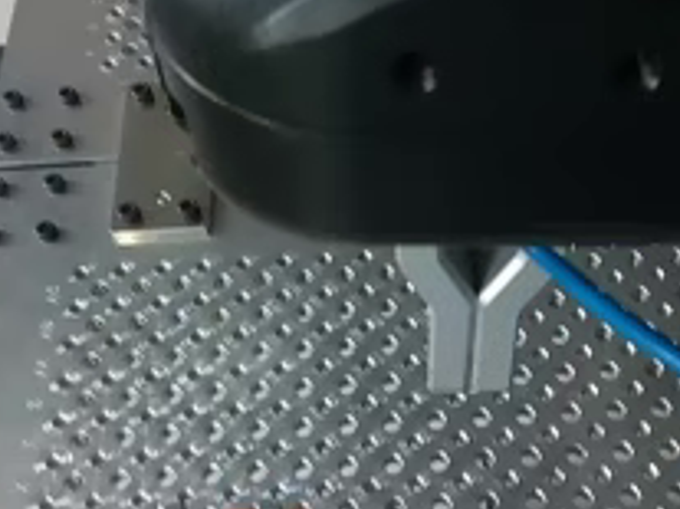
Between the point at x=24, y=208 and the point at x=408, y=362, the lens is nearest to the point at x=408, y=362.
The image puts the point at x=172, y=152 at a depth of 53.3 centimetres.
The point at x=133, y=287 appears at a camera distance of 49.4 centimetres.
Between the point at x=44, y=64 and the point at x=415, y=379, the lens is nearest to the point at x=415, y=379.
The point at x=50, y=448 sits 44.9 centimetres from the camera.
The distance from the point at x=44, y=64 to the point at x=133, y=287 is 16.5 centimetres.
